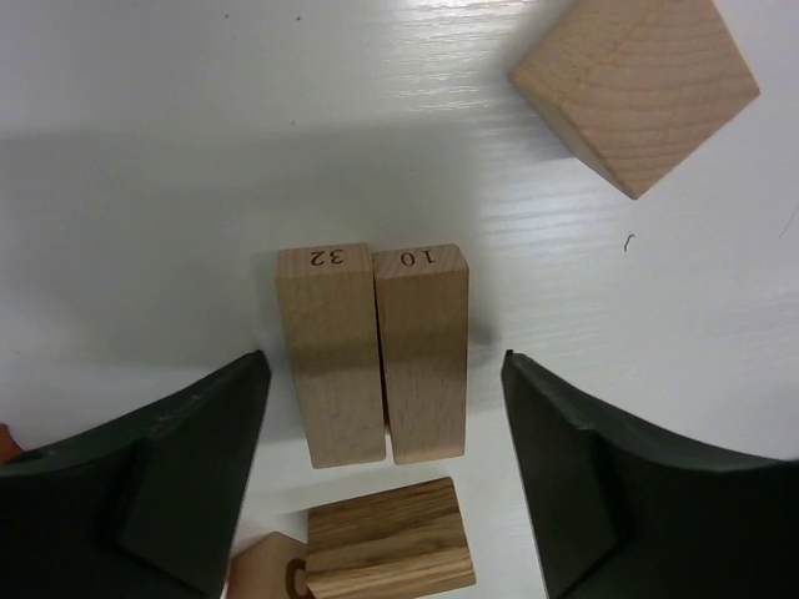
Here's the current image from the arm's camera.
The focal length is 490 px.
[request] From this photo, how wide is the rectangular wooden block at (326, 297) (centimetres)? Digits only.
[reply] 2.4
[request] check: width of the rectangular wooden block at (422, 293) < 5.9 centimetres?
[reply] Yes
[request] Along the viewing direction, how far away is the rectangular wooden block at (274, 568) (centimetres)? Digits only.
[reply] 19.0
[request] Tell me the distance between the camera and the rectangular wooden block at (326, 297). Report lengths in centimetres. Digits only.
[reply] 12.5
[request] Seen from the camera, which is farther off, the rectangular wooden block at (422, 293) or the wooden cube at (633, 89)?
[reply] rectangular wooden block
